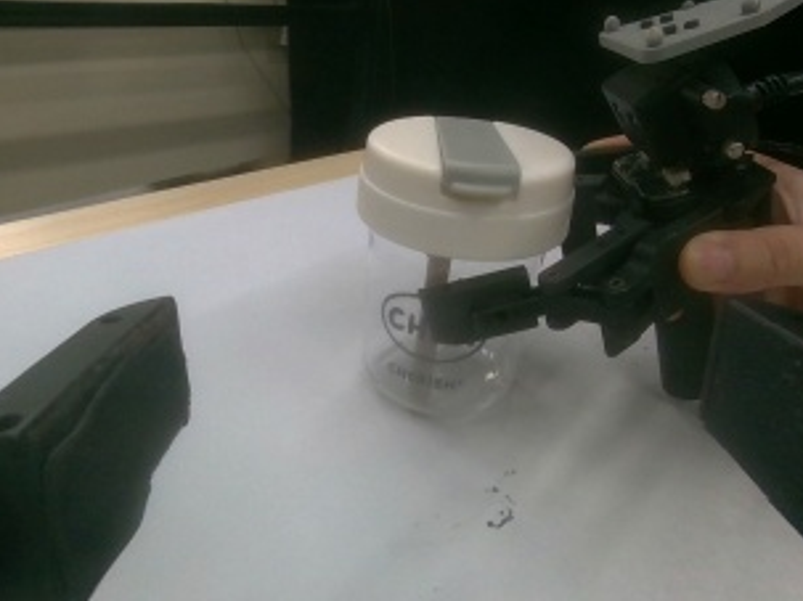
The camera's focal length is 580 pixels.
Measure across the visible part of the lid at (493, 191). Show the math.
Real size ≈ 7.5 cm
Edges: (362, 178), (570, 199)
Apparent size = sqrt((570 - 362)^2 + (199 - 178)^2) = 209 px
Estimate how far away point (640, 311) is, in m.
0.183
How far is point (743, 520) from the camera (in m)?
0.216
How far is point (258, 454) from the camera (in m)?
0.226
